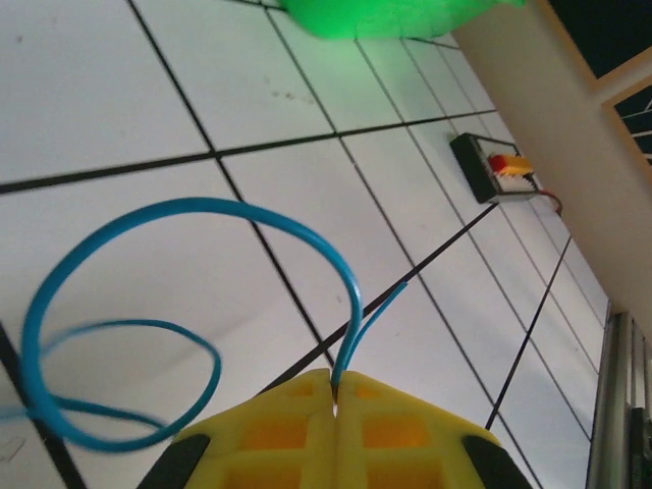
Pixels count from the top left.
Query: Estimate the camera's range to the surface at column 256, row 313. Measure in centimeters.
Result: Roughly 16.4 centimeters
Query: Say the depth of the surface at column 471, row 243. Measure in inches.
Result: Roughly 12.8 inches
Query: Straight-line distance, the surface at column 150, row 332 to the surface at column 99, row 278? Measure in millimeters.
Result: Roughly 24 millimeters
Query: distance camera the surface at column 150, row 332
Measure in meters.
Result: Roughly 0.134 meters
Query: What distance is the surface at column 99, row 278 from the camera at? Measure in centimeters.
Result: Roughly 13.0 centimeters
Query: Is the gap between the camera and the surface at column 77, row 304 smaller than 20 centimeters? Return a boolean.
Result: True
